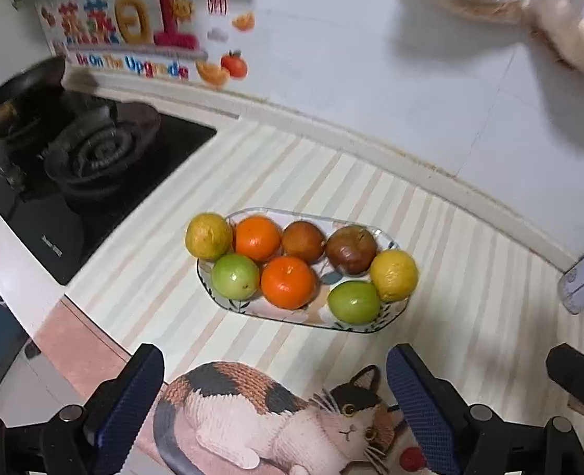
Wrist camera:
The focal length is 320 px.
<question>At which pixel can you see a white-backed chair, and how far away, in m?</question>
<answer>This image doesn't seem to have a white-backed chair in it.</answer>
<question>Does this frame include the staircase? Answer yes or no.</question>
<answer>no</answer>
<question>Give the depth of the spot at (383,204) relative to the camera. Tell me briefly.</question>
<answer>About 0.489 meters.</answer>
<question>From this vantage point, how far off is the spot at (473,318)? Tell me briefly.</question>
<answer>Estimated at 0.386 meters.</answer>
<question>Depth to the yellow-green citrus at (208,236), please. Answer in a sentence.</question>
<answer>That's 0.350 meters.</answer>
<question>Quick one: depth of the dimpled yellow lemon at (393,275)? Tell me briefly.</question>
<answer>About 0.341 meters from the camera.</answer>
